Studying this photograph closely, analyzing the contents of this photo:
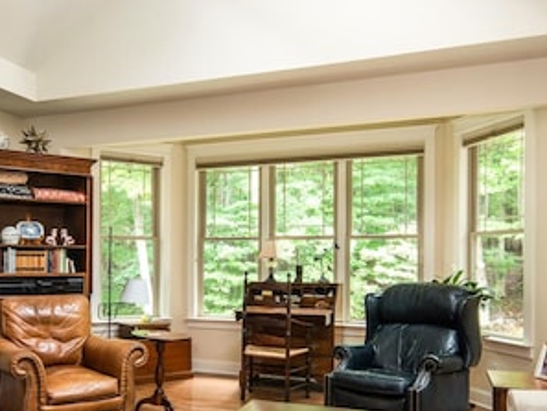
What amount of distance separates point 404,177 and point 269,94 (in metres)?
1.75

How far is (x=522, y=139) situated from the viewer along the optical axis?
5230 mm

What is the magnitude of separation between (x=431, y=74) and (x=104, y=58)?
2.56 metres

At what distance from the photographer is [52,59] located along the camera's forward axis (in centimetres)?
527

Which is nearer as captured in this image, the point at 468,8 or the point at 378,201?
the point at 468,8

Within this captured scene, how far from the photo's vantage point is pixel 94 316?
592 centimetres

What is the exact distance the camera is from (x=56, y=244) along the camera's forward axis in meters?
5.13

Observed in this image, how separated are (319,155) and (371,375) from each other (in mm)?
2808

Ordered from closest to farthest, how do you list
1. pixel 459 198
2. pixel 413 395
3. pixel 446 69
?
pixel 413 395, pixel 446 69, pixel 459 198

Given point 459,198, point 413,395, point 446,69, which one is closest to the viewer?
point 413,395

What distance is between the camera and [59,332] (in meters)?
4.17

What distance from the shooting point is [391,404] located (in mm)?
3989

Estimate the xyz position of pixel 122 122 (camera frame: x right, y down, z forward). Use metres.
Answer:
(-1.38, -0.75, 5.60)

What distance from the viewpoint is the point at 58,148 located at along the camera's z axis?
18.9ft

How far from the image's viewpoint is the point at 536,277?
492 centimetres

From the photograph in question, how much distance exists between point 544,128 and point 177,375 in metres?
3.77

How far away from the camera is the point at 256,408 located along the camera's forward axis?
2625 millimetres

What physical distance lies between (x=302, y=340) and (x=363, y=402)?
1.65 m

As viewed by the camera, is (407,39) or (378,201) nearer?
(407,39)

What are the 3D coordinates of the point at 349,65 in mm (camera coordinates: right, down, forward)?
(503, -978, 4641)

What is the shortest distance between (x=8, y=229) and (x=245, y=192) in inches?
104

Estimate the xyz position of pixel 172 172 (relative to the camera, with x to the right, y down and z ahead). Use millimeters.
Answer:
(-1093, -346, 6593)

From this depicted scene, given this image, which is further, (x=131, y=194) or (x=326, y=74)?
(x=131, y=194)
